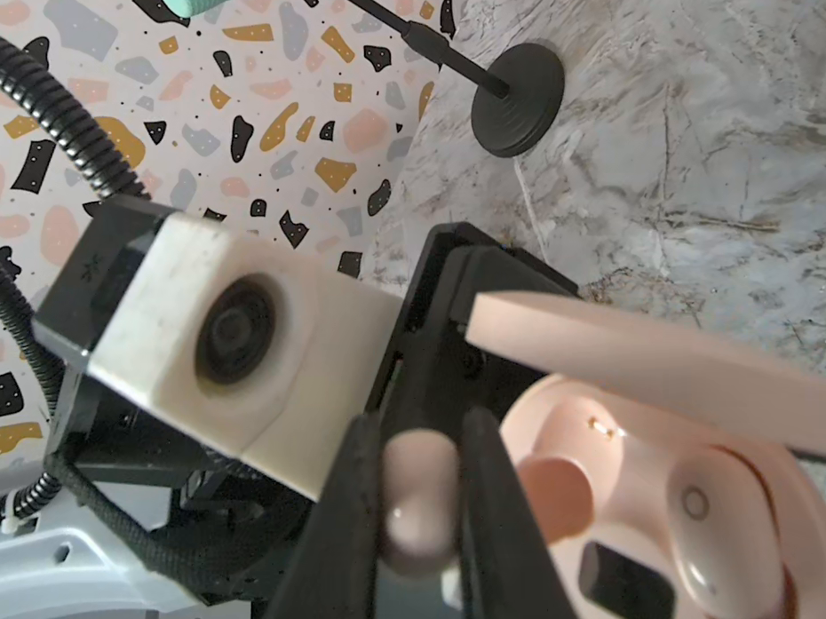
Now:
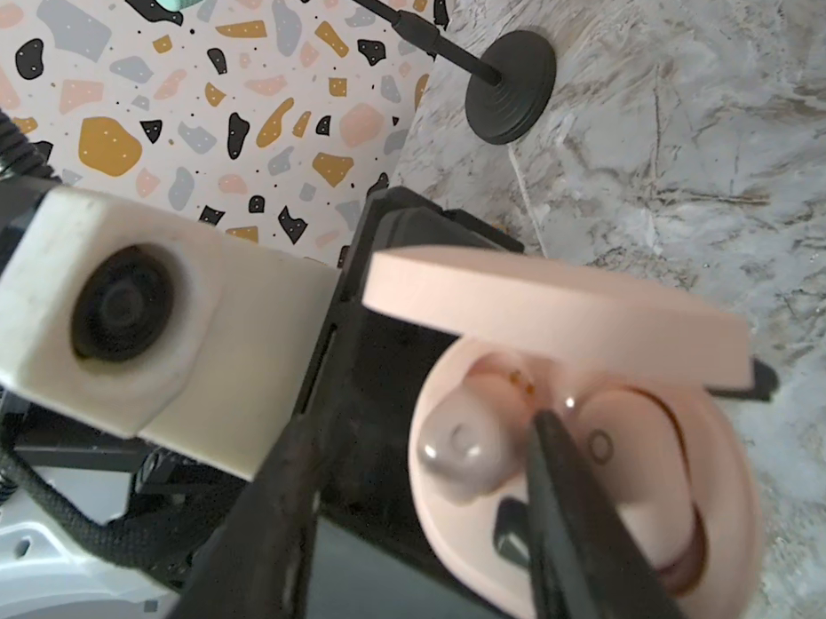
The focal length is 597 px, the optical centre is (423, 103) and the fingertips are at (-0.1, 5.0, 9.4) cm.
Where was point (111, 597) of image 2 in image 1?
[143, 606]
